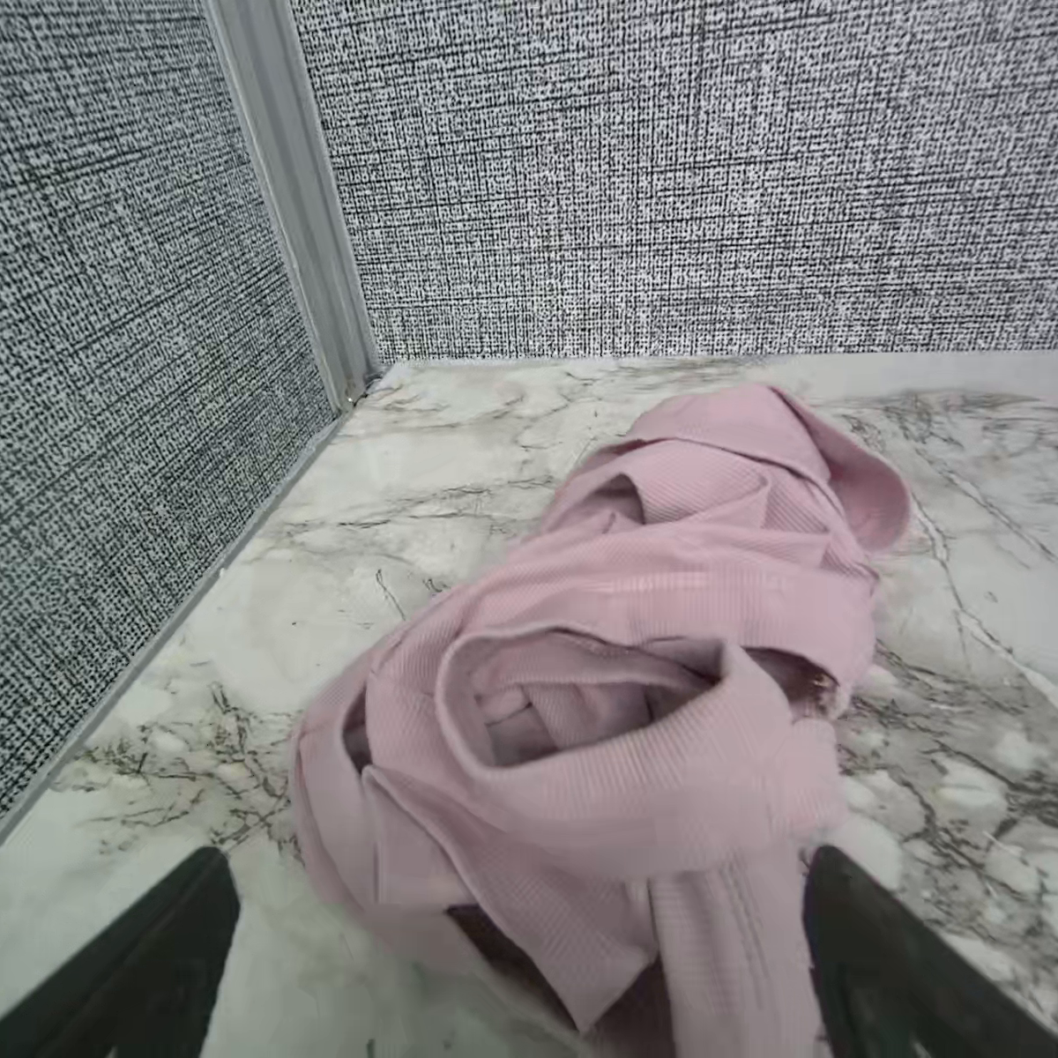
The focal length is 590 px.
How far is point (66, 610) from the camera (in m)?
0.31
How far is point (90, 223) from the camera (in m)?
0.31
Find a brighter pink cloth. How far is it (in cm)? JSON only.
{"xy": [564, 762], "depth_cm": 14.4}
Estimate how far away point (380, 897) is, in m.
0.17
